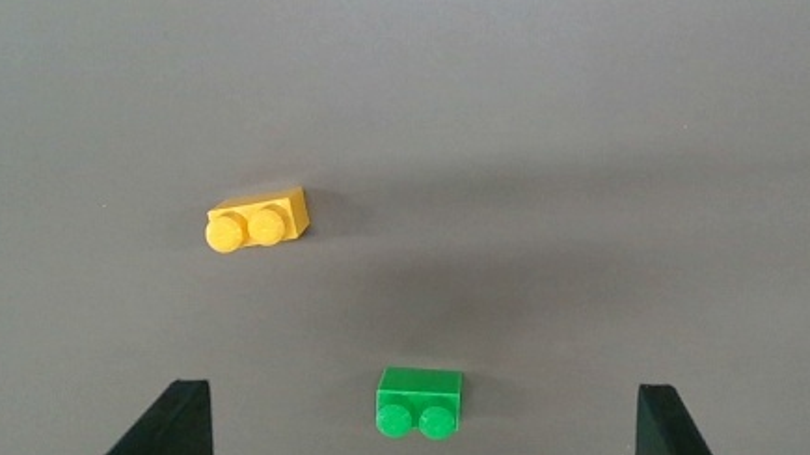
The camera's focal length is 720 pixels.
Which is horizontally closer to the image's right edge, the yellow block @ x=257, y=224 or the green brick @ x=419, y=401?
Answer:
The green brick.
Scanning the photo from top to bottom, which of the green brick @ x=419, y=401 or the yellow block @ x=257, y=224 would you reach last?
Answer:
The green brick.
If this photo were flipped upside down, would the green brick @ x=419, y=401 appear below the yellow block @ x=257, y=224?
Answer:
No.
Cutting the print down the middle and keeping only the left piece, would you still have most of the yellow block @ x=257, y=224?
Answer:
Yes.
